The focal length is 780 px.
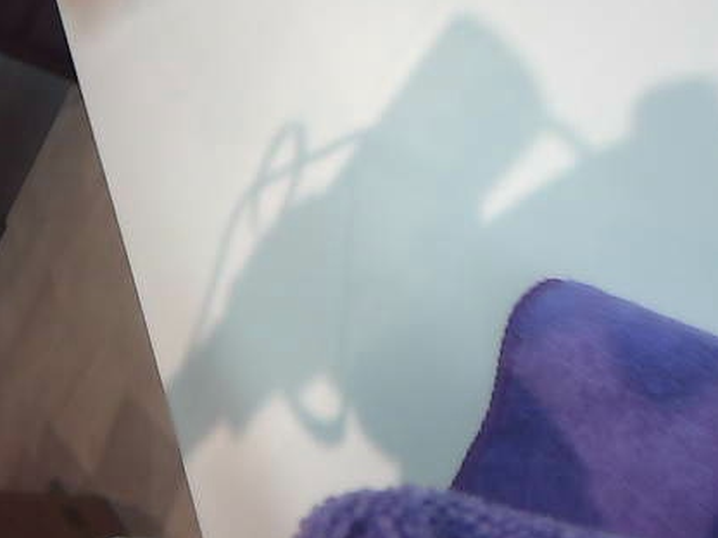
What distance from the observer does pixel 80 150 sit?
2.96 metres

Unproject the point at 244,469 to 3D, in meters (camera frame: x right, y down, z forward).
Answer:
(-0.046, 0.081, 0.320)

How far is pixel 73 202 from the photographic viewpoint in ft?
9.46

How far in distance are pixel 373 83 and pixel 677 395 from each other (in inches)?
7.42

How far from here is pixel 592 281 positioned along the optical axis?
8.49 inches

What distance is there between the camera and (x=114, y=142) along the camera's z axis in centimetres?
52.5

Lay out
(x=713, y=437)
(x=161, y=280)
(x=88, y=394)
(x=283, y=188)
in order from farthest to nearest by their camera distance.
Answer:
(x=88, y=394), (x=161, y=280), (x=283, y=188), (x=713, y=437)

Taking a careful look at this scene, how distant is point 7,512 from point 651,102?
2.00 metres

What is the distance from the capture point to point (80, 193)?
2862 mm

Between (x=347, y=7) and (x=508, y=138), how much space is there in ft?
0.43

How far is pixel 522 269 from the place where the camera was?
9.28 inches

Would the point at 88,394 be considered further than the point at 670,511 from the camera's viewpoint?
Yes

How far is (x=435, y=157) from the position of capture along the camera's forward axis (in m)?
0.28

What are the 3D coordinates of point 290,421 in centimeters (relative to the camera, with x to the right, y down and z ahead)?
(-2.6, 5.9, 30.5)

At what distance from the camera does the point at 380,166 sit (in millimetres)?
302

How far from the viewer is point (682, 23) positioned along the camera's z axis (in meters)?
0.21

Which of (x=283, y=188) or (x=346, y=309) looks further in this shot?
(x=283, y=188)

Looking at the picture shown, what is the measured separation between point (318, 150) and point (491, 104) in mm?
97

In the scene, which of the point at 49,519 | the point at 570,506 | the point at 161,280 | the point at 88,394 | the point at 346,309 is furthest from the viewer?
the point at 88,394

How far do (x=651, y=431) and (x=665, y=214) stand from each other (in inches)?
2.31

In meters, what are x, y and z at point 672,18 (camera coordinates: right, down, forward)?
(0.088, -0.070, 0.218)

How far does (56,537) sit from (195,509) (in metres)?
1.69

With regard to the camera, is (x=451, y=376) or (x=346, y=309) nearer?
(x=451, y=376)
